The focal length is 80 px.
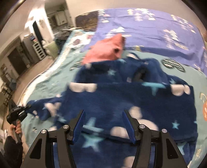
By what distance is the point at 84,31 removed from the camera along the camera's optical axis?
2.913 ft

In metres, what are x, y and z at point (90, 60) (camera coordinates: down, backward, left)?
(-0.125, -0.314, 0.052)

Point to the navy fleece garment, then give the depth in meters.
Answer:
[129,100], 0.165 meters

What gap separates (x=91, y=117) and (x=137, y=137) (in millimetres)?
111

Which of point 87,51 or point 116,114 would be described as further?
point 87,51

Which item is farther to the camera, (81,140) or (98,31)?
(98,31)

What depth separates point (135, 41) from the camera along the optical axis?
1.703ft

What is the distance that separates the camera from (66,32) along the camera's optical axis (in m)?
0.772

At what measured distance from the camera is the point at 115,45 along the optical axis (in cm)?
29.4

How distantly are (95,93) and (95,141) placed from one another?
0.355 feet

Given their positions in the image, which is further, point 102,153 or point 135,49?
point 135,49

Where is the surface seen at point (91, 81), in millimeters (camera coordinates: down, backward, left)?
(-27, -233, 36)

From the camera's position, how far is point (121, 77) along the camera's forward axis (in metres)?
0.214

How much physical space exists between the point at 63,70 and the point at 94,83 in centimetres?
49.3

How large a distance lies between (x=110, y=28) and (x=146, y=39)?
1.564 feet

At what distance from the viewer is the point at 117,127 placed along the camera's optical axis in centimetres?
13.5

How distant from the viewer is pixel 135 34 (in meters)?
0.549

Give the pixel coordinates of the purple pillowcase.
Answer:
(155,29)

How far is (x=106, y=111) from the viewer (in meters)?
0.160
